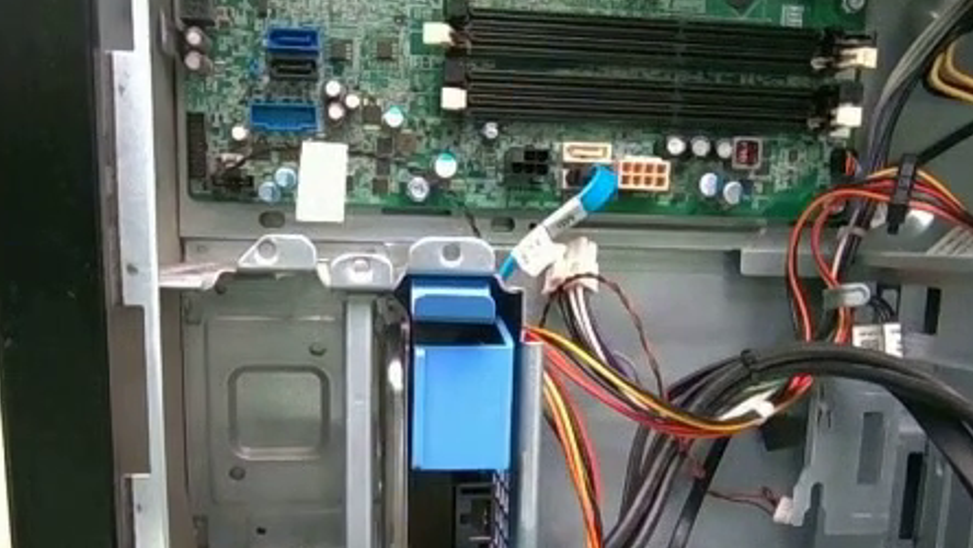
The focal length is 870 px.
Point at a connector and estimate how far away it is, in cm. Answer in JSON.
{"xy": [638, 172], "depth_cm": 31.0}
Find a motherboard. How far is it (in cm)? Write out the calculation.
Pixel: (487, 29)
Edges: (180, 39), (864, 39)
Size in pixels = 864 − 180 = 684 px
Physical size ≈ 23.8 cm
Depth = focal length × physical size ÷ size in pixels = 870 × 23.8 ÷ 684 = 30.3 cm
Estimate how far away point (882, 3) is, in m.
0.33
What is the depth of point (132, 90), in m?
0.15
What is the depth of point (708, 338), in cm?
34.6
